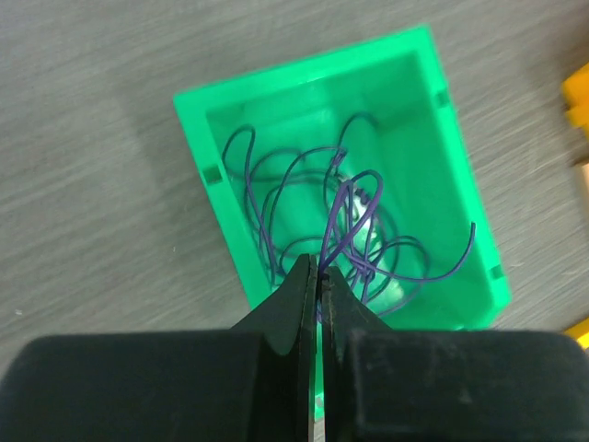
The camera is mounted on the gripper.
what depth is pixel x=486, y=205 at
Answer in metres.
I'd say 0.271 m.

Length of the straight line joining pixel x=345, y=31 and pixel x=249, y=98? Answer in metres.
I get 0.120 m.

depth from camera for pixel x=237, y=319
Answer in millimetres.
The depth is 247 mm.

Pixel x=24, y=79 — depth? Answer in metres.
Somewhere near 0.225 m.

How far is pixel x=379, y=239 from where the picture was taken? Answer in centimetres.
I'd say 25.1 cm.

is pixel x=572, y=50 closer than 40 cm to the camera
Yes.

